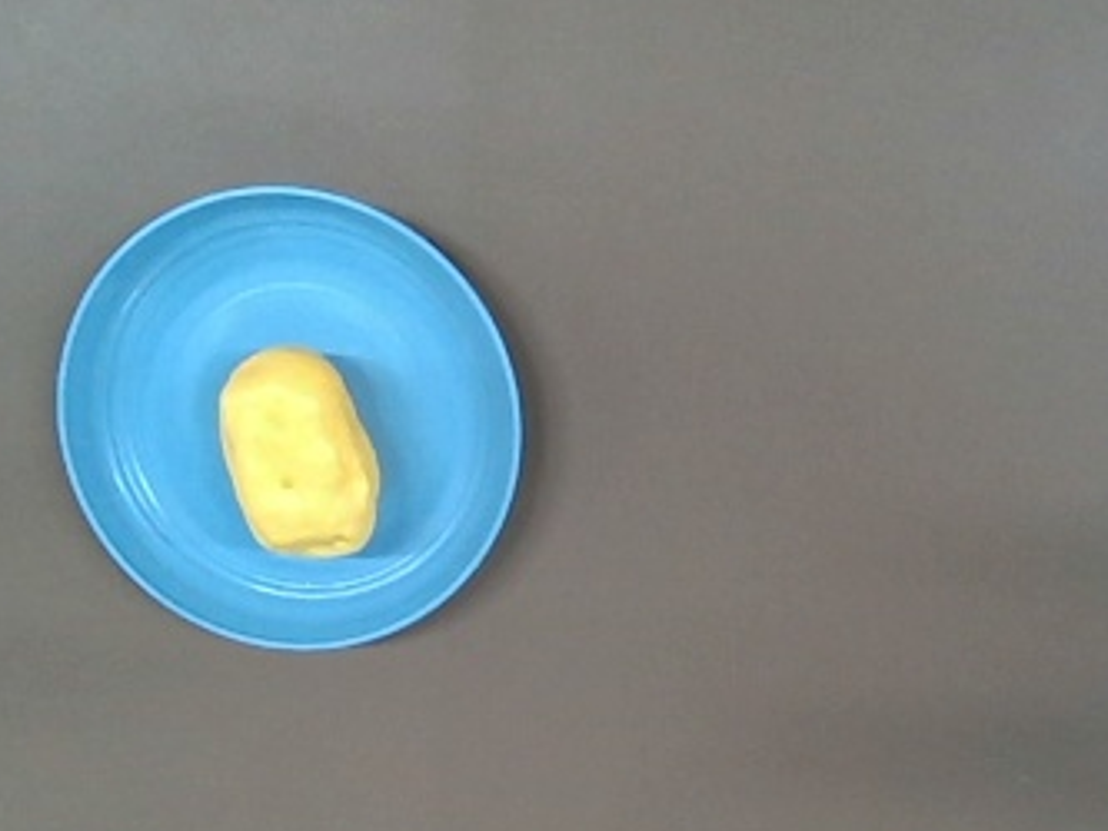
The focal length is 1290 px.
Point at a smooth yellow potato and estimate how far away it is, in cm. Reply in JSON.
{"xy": [301, 457], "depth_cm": 52.2}
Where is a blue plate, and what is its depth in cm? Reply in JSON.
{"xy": [234, 274], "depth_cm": 54.6}
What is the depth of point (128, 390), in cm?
55.8
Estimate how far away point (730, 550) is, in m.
0.58
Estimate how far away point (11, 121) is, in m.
0.54
